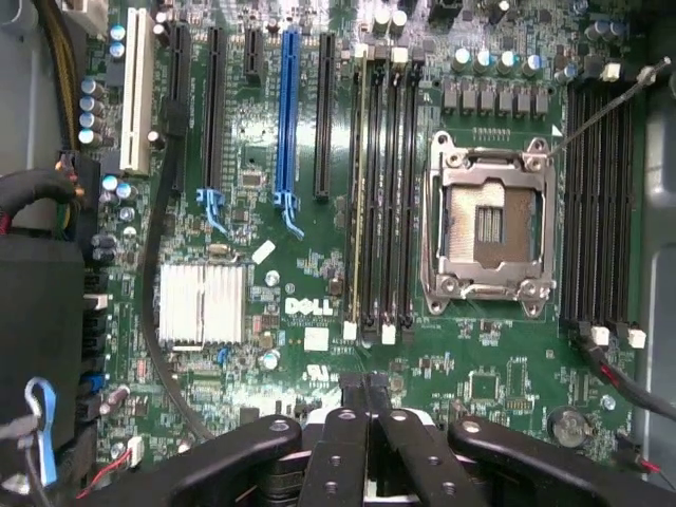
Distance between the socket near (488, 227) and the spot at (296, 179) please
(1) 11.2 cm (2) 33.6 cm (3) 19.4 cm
(1)
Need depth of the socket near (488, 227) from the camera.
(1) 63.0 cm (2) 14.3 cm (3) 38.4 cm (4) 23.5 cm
(4)
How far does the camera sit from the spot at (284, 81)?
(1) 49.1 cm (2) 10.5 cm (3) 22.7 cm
(3)
